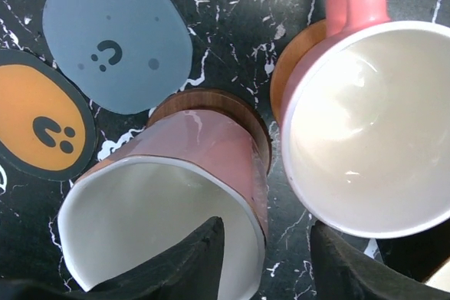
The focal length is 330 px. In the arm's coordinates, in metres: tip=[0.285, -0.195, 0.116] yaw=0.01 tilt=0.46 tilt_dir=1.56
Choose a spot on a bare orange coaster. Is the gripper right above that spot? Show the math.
Bare orange coaster: pixel (287, 59)
Going straight down, the gripper lands at: (265, 226)
Gap right in the picture: about 0.014 m
Gap up in the picture: about 0.065 m
Picture right, in the arm's axes = (cos(yaw), sin(yaw)) = (cos(0.01), sin(0.01)) = (1.000, 0.010)
Picture up, in the arm's axes = (-sin(yaw), cos(yaw)) = (-0.010, 1.000)
Move = gap right * picture right + gap up * picture up = 0.014 * (1.000, 0.010) + 0.065 * (-0.010, 1.000) = (0.013, 0.065) m
Goal = tip + move = (0.285, -0.195) + (0.013, 0.065) = (0.298, -0.130) m
Distance to move = sqrt(0.013^2 + 0.065^2) = 0.066 m
Lined up (within 0.02 m)? 0.066 >= 0.02, so no
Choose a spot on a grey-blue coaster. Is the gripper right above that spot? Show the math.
Grey-blue coaster: pixel (117, 40)
Going straight down, the gripper lands at: (265, 226)
Gap right in the picture: about -0.092 m
Gap up in the picture: about 0.077 m
Picture right, in the arm's axes = (cos(yaw), sin(yaw)) = (cos(0.01), sin(0.01)) = (1.000, 0.010)
Picture up, in the arm's axes = (-sin(yaw), cos(yaw)) = (-0.010, 1.000)
Move = gap right * picture right + gap up * picture up = -0.092 * (1.000, 0.010) + 0.077 * (-0.010, 1.000) = (-0.093, 0.076) m
Goal = tip + move = (0.285, -0.195) + (-0.093, 0.076) = (0.192, -0.119) m
Distance to move = sqrt((-0.093)^2 + 0.076^2) = 0.120 m
Lined up (within 0.02 m)? 0.120 >= 0.02, so no
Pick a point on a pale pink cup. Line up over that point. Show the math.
Pale pink cup: pixel (395, 111)
Going straight down, the gripper lands at: (265, 226)
Gap right in the picture: about 0.073 m
Gap up in the picture: about 0.039 m
Picture right, in the arm's axes = (cos(yaw), sin(yaw)) = (cos(0.01), sin(0.01)) = (1.000, 0.010)
Picture up, in the arm's axes = (-sin(yaw), cos(yaw)) = (-0.010, 1.000)
Move = gap right * picture right + gap up * picture up = 0.073 * (1.000, 0.010) + 0.039 * (-0.010, 1.000) = (0.073, 0.040) m
Goal = tip + move = (0.285, -0.195) + (0.073, 0.040) = (0.358, -0.155) m
Distance to move = sqrt(0.073^2 + 0.040^2) = 0.083 m
Lined up already (within 0.02 m)? 0.083 >= 0.02, so no
